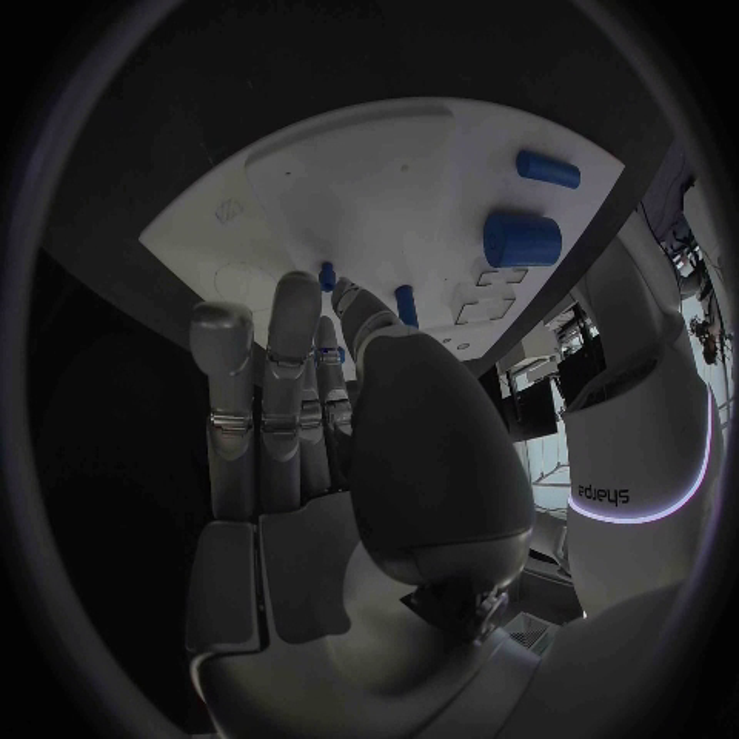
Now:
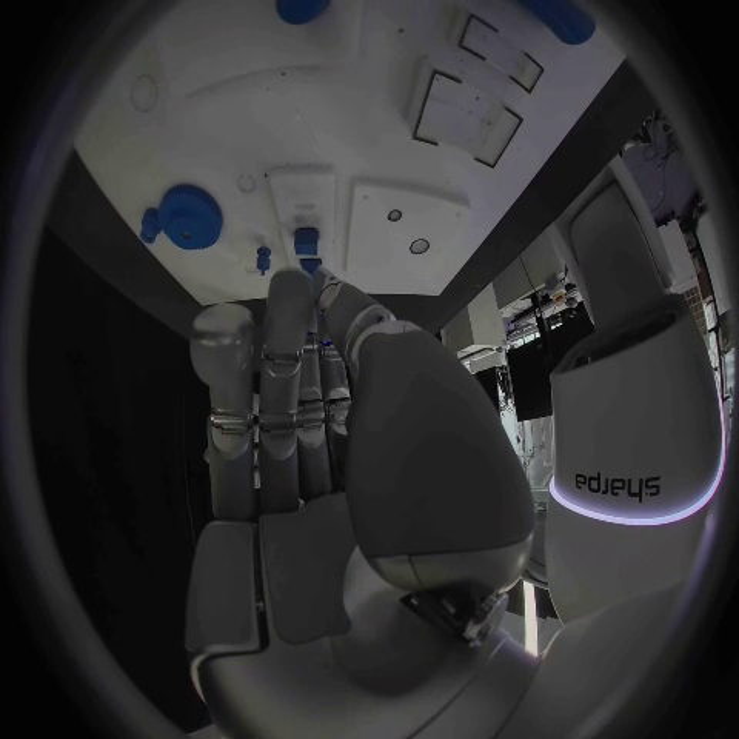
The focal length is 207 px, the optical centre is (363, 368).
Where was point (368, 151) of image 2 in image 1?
[430, 321]
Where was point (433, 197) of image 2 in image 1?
[469, 326]
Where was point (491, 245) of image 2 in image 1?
[514, 327]
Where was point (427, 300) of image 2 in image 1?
[473, 361]
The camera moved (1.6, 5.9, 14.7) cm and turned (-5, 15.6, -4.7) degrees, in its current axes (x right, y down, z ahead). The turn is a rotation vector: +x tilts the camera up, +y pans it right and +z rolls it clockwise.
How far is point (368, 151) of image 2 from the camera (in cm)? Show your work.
Same point in image 1: (430, 321)
Lens distortion: too large to triangulate
Estimated depth ≈ 11.9 cm
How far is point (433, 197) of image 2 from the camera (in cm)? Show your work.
Same point in image 1: (469, 326)
Lens distortion: too large to triangulate
Estimated depth ≈ 15.8 cm
